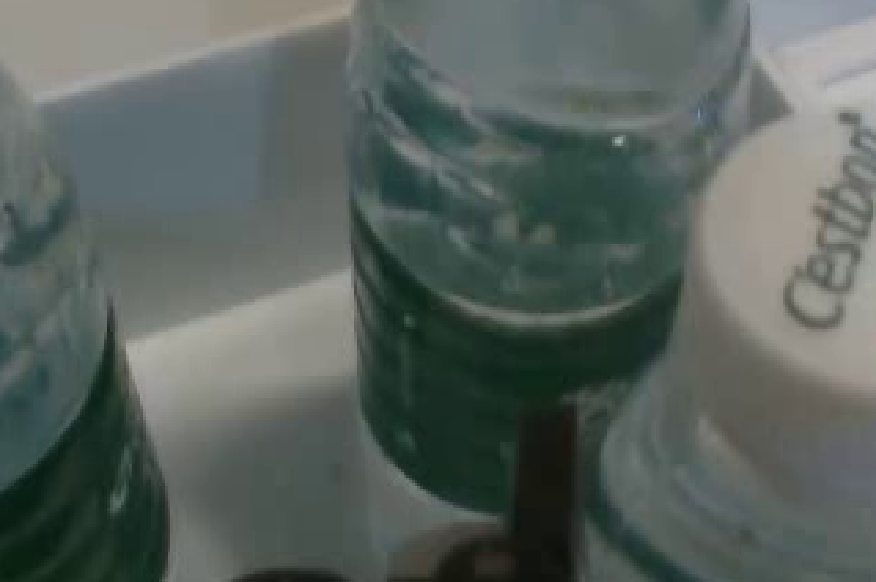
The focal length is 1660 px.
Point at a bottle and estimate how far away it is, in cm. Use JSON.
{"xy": [550, 20], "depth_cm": 20.7}
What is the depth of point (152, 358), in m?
0.342
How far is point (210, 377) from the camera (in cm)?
33.9
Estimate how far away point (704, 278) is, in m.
0.143
